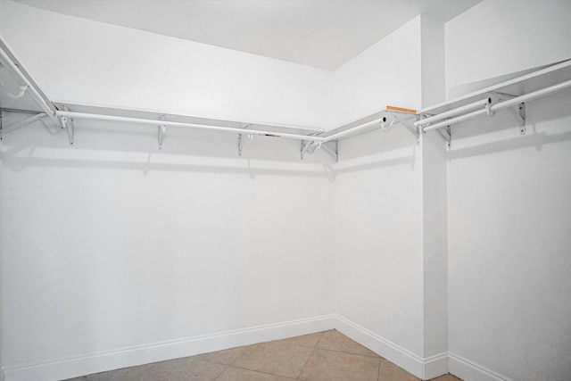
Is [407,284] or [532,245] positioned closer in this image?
[532,245]

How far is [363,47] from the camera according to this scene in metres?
2.88

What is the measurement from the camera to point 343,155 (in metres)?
3.22

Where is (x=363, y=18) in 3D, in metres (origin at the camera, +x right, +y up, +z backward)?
(0.58, 1.27, -2.43)

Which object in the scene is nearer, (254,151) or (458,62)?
(458,62)

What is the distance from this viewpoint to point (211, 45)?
284 cm

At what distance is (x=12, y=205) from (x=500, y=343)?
3293 mm

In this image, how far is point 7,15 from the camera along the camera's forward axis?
7.35 ft

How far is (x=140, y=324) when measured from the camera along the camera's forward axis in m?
2.51

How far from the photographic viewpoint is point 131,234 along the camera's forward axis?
8.27 feet

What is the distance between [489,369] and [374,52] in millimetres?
2497

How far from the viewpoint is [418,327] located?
7.64 feet

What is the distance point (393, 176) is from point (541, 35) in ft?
4.01

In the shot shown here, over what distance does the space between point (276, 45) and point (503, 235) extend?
7.39 ft

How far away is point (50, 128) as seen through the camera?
2.30m

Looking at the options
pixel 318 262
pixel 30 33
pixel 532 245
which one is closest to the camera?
pixel 532 245

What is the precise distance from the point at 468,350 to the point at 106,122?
9.96 ft

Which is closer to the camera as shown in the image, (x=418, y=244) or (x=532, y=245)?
(x=532, y=245)

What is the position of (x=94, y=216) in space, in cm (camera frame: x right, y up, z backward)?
(-140, -19, -241)

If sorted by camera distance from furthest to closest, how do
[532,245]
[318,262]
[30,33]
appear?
[318,262]
[30,33]
[532,245]

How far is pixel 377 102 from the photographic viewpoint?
2787 millimetres

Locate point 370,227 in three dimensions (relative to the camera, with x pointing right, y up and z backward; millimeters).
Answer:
(735, -316, -2844)

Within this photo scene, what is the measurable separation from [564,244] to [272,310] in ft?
7.11
